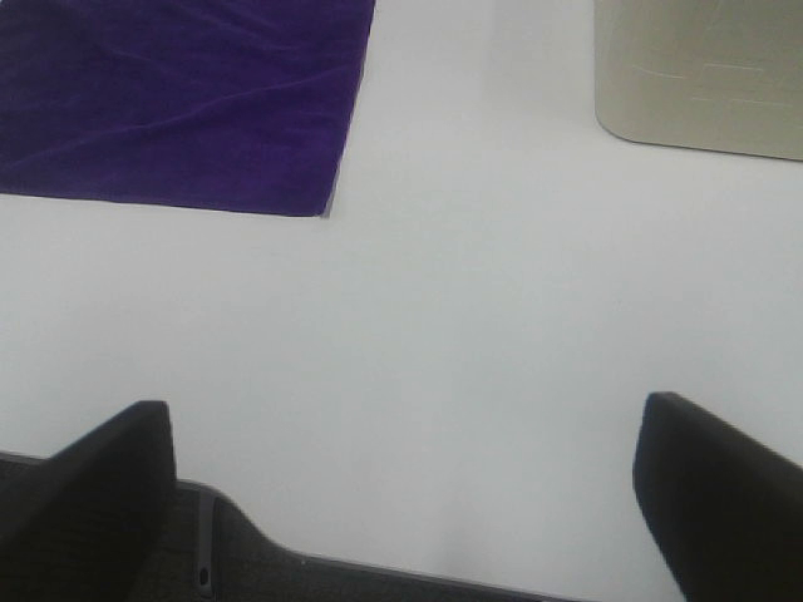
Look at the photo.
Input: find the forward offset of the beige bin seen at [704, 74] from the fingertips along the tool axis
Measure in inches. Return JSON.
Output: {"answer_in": 12.9}
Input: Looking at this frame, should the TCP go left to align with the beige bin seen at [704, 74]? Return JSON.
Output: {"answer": false}
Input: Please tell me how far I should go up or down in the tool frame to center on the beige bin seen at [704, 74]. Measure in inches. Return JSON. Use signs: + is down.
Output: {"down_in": -2.0}
